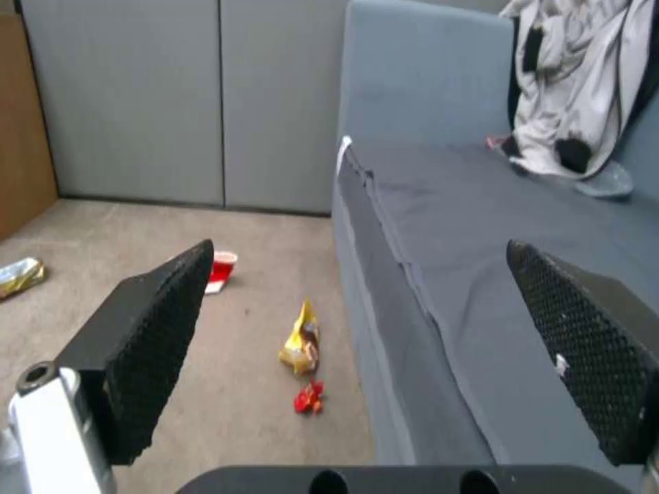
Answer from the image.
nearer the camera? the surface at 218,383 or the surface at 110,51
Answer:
the surface at 218,383
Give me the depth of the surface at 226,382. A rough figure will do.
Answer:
68 centimeters
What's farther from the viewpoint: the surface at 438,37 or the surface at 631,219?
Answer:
the surface at 438,37
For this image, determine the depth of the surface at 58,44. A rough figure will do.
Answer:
102 centimeters
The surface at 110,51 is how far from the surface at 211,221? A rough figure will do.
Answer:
50 centimeters
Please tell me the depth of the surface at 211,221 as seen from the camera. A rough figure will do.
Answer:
119 centimeters
